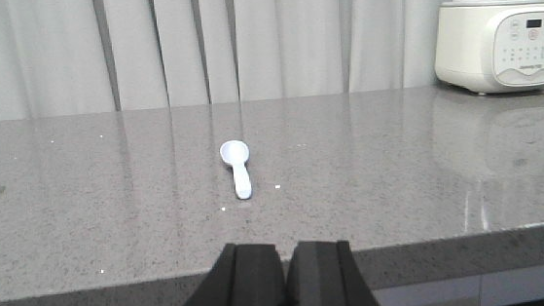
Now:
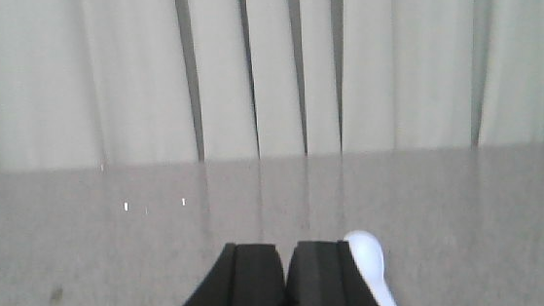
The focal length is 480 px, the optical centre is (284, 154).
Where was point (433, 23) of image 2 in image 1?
out of view
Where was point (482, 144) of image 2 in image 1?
[351, 90]
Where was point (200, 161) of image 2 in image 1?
[118, 111]
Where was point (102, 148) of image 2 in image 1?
[27, 103]
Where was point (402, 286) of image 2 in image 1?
[260, 170]
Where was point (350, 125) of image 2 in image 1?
[245, 78]
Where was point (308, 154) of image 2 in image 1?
[211, 103]
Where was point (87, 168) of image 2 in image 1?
[14, 120]
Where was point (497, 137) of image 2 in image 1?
[363, 86]
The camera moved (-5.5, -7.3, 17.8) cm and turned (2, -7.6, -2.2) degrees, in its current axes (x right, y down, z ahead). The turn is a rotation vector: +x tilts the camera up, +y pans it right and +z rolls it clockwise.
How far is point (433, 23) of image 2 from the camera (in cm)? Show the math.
Match in image 1: out of view, so can't triangulate
Depth: about 78.0 cm
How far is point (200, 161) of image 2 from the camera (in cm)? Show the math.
Match in image 1: (118, 111)
Lens distortion: small
Without the rotation = (118, 111) rotated by (-2, 7.6, 2.2) degrees = (188, 124)
Disparity in y = 124 - 161 = -37 px
Pixels from centre = 124 - 154 = -30 px
Depth = (focal length * move down - pixels from centre * move ahead) / disparity = (480 * (-7.3) - (-30) * 17.8) / (-37) = (-3504 - (-534)) / (-37) = -2970 / (-37) = 80.3 cm
